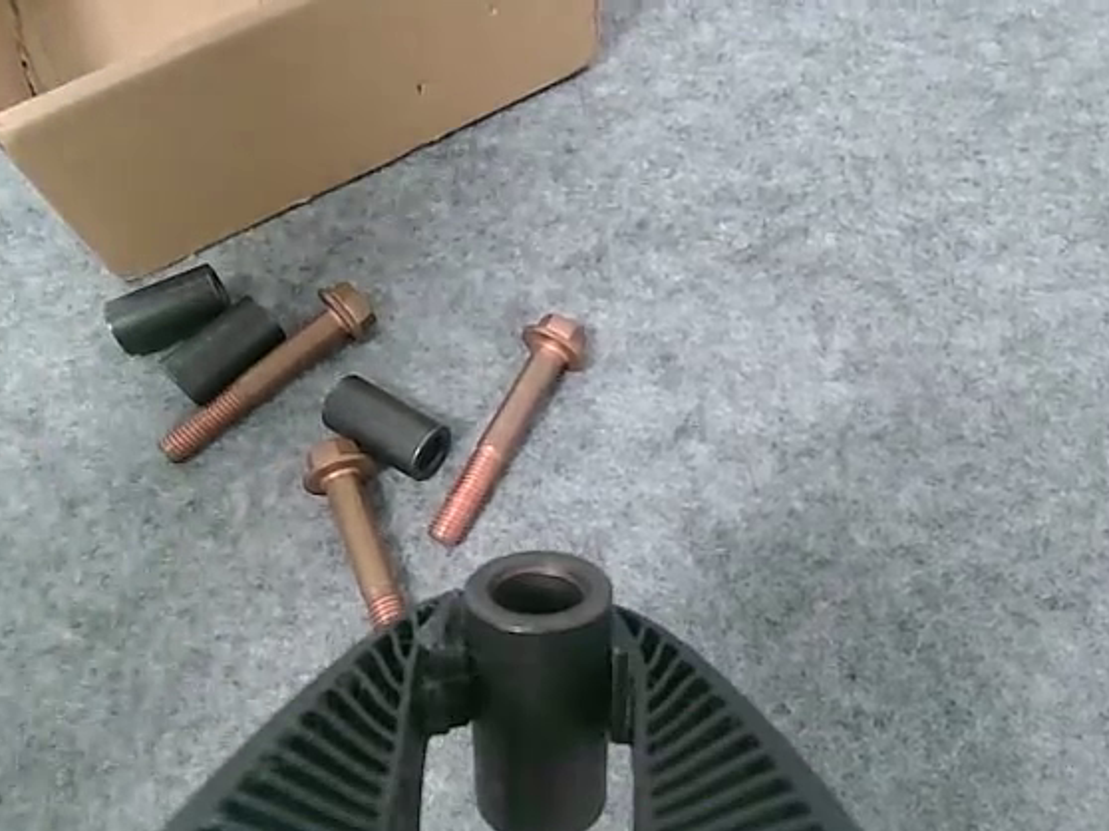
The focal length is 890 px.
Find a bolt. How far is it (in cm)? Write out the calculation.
Pixel: (344, 319)
Endpoints: (181, 462), (362, 295)
Span in pixels = sqrt((362 - 181)**2 + (462 - 295)**2) = 246 px
Physical span ~ 7.4 cm
Distance = focal length * physical span / span in pixels = 890 * 7.4 / 246 = 26.8 cm
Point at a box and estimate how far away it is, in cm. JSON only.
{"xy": [167, 120], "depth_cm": 26.4}
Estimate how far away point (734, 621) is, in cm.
24.2
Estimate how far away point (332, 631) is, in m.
0.247
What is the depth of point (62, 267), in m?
0.308
